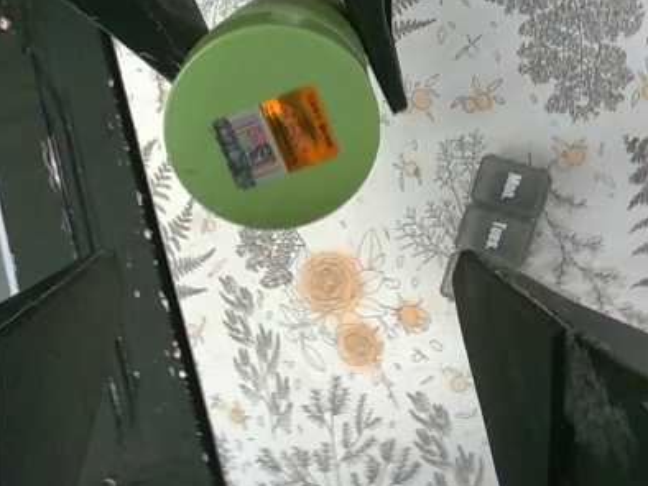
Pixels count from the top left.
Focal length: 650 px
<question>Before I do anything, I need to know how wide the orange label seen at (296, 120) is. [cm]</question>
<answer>1.3cm</answer>
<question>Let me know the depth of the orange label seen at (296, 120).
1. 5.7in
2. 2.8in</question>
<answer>1.</answer>
